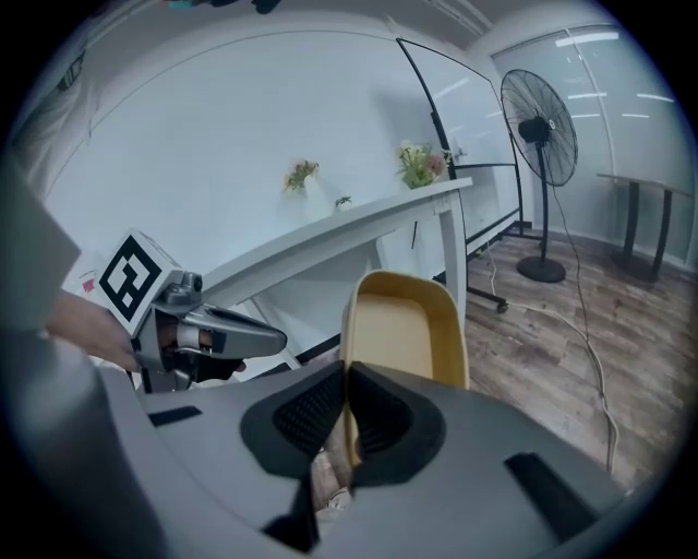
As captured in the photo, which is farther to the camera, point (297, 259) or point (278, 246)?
point (297, 259)

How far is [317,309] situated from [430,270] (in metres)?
0.90

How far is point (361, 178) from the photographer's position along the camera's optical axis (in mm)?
842

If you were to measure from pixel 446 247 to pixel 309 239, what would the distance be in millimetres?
424

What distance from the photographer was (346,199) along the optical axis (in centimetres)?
77.3

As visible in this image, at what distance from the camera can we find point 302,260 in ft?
0.93

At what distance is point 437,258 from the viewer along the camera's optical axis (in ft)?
4.05

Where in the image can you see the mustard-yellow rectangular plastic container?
(406, 328)

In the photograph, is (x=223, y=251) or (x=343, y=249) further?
(x=223, y=251)

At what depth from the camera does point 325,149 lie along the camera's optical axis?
2.386 ft

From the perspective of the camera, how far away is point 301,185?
68.8 cm

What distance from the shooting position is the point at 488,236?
1.51 m

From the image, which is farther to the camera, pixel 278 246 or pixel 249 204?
pixel 249 204

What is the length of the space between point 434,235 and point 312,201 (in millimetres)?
930

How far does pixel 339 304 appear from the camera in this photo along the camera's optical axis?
1005 millimetres

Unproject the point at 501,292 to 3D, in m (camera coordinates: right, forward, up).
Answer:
(1.057, 0.941, -0.078)

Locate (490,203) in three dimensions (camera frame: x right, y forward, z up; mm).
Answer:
(1488, 1382, 838)

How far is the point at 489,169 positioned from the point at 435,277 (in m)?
1.41
